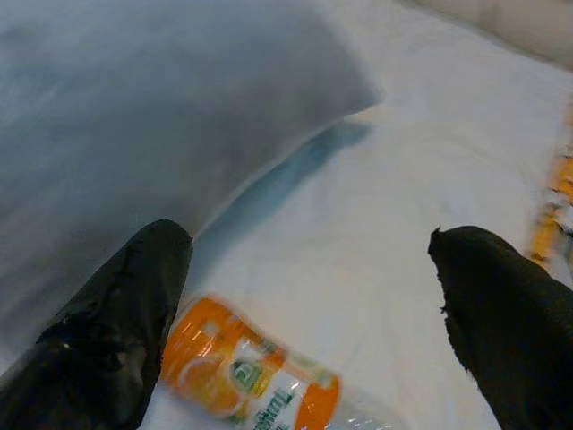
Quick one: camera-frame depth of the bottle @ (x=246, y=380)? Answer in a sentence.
The bottle @ (x=246, y=380) is at a depth of 18.2 centimeters.
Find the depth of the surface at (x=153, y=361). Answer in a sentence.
In this image, the depth of the surface at (x=153, y=361) is roughly 7.2 centimeters.
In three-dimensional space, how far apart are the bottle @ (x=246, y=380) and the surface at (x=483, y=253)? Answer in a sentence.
As the crow flies, the bottle @ (x=246, y=380) to the surface at (x=483, y=253) is 14.1 centimeters.
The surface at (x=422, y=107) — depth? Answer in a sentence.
Looking through the camera, the surface at (x=422, y=107) is about 52.2 centimeters away.
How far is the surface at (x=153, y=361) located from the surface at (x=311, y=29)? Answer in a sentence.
Measured point to point, the surface at (x=153, y=361) and the surface at (x=311, y=29) are 30.6 centimeters apart.
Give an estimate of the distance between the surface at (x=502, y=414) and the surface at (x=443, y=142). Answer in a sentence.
The Euclidean distance from the surface at (x=502, y=414) to the surface at (x=443, y=142) measures 44.8 centimeters.
